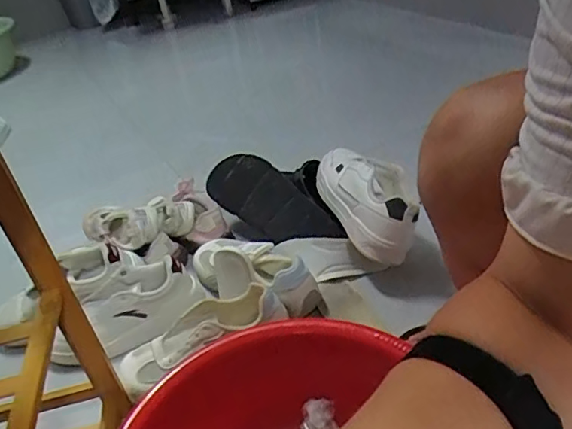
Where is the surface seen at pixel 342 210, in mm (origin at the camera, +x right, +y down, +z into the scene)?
(95, -7, 887)

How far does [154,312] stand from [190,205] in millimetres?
253

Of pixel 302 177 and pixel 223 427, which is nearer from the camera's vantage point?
pixel 223 427

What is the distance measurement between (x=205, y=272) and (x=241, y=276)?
0.385 feet

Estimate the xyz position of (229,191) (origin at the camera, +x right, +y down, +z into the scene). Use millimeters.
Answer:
(-108, -44, 1000)

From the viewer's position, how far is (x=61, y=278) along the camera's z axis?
0.579m

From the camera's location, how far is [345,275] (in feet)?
2.897

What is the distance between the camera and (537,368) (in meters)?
0.253

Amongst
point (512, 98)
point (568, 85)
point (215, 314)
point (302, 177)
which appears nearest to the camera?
point (568, 85)

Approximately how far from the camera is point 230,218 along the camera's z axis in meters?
0.998

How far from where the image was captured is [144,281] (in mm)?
857

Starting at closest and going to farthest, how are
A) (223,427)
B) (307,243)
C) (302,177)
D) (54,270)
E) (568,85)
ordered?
(568,85) < (54,270) < (223,427) < (307,243) < (302,177)

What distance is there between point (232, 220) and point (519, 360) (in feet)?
2.564

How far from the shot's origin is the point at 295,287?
78.1 centimetres

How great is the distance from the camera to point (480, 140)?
321 millimetres

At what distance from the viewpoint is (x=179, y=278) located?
0.836 metres

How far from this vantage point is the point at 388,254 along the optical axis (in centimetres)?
81.2

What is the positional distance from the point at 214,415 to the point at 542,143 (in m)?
0.509

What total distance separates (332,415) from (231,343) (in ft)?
0.508

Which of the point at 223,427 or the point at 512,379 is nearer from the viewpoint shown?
the point at 512,379

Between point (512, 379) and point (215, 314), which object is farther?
point (215, 314)

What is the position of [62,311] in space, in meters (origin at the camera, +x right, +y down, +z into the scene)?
(-0.255, 0.111, 0.595)

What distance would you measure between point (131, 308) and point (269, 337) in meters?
0.268
